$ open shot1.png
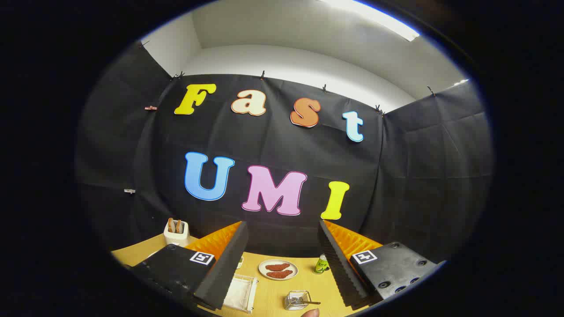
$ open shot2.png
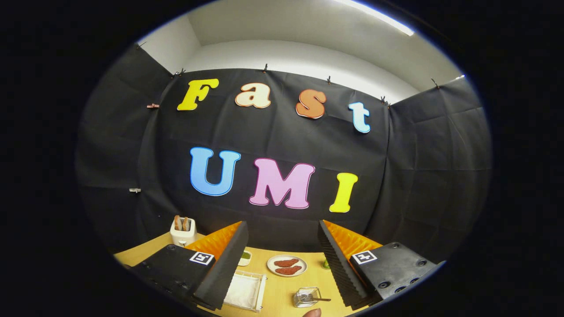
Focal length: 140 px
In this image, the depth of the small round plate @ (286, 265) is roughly 530mm.
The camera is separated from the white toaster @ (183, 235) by 420mm.
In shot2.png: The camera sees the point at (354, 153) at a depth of 845mm.
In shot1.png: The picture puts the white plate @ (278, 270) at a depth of 536mm.
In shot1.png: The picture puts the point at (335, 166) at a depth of 870mm.
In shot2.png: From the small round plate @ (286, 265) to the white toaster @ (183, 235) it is 501mm.
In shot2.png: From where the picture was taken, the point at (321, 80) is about 841mm away.
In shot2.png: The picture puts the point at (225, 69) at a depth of 771mm.
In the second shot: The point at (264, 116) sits 793mm from the camera.
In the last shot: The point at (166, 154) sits 706mm from the camera.
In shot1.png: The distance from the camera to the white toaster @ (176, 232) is 459mm.
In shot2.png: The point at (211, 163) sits 746mm from the camera.
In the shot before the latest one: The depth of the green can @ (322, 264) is 501mm.
